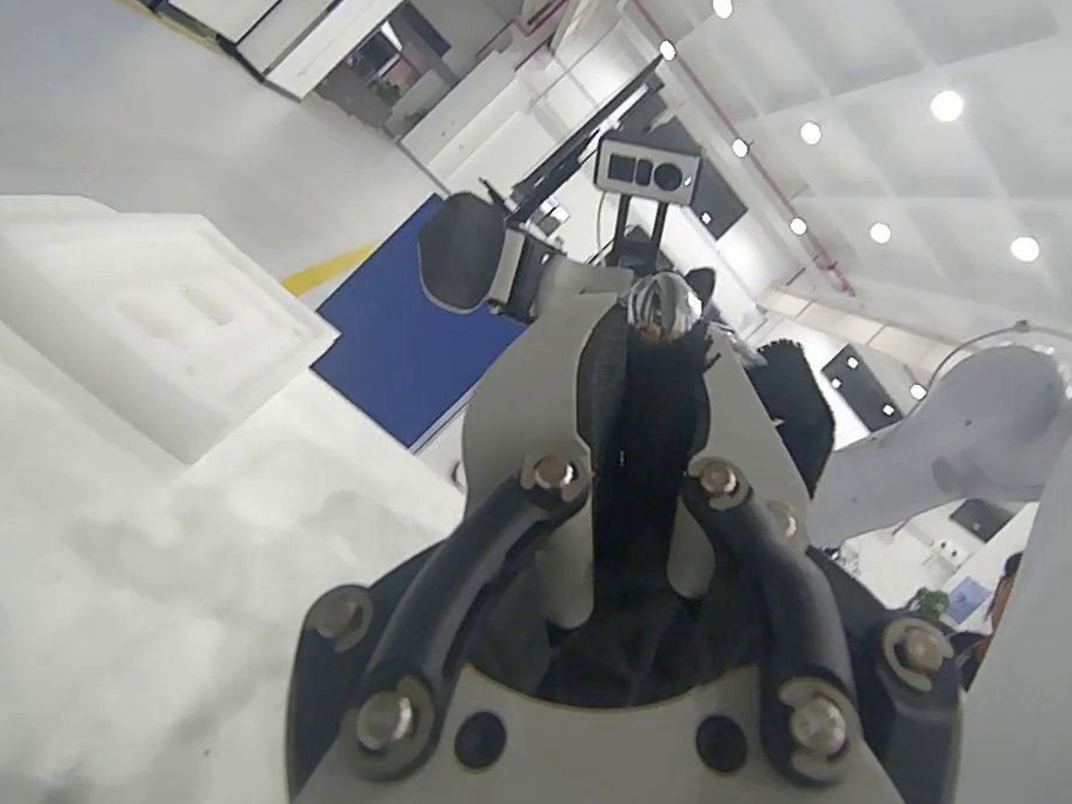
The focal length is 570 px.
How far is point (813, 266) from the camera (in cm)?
696.7
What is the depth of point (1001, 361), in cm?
48.6
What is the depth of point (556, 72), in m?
6.943
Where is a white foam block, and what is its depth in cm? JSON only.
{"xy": [153, 311], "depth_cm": 42.8}
